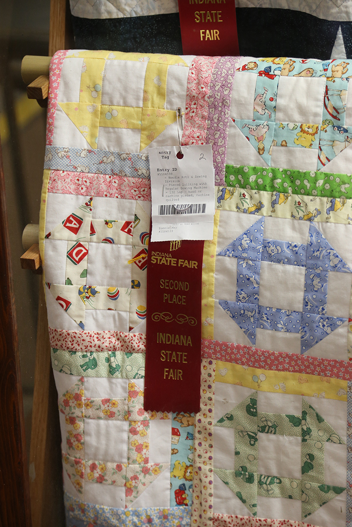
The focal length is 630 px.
What gripper opening do I need for the green print fabric strip near (98, 363)? Reply in plain English. I'd estimate 2.3cm.
What would you say the width of the white entry tag is? Reply in plain English. I'd estimate 5.6cm.
How long would the safety pin be if I held it up to a ruler? Reply in plain English. That's around 4.7cm.
In the actual world, the white entry tag near (182, 193) is how far from the yellow fabric strip near (209, 283)? Reply in plain English. My estimate is 8.5cm.
Let me know the length of the white entry tag. Reply in plain English. 8.3cm.
Longest side of the yellow fabric strip near (209, 283) — how long? Reply in plain English. 11.5cm.
